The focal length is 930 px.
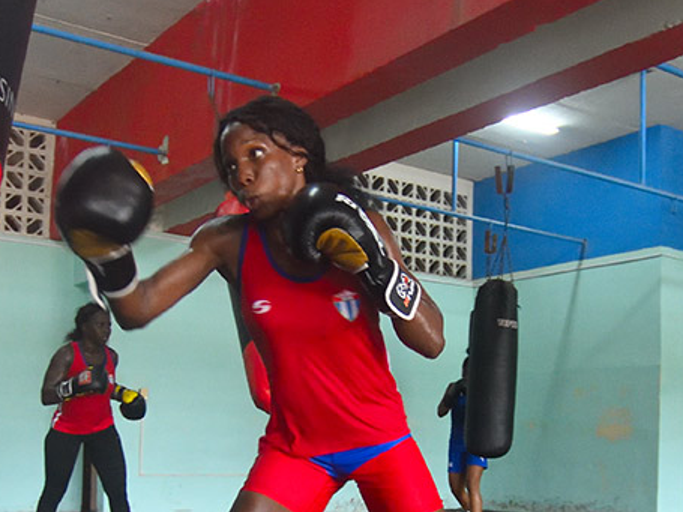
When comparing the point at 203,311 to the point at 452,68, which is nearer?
the point at 452,68

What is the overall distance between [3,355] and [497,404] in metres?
5.29

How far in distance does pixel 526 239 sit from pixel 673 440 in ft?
10.4

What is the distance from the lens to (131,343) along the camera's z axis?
9.24 metres

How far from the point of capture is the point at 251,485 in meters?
2.07

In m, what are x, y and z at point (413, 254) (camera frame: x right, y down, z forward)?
(0.85, 0.00, 10.78)

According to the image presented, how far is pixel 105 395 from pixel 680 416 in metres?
5.76

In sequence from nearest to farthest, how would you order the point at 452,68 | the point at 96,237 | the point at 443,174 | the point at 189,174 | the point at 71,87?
the point at 96,237, the point at 452,68, the point at 189,174, the point at 71,87, the point at 443,174

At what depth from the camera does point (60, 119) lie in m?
9.66

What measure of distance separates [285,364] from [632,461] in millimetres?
7666

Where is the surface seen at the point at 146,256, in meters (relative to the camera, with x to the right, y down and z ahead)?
(-1.82, 0.04, 9.27)

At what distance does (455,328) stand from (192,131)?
4.79 m

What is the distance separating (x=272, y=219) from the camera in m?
2.14

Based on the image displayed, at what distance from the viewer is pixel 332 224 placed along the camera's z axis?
6.24 ft

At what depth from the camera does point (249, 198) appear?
2.14m

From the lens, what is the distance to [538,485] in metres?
10.0

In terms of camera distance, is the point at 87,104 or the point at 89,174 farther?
the point at 87,104

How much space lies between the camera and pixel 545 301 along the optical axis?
34.0 feet

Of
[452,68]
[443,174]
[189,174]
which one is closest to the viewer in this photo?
[452,68]

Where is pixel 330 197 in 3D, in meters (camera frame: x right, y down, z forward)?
(-0.01, -0.11, 1.95)

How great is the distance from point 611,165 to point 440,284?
237cm

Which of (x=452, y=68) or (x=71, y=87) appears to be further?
(x=71, y=87)

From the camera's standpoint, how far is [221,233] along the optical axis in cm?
218
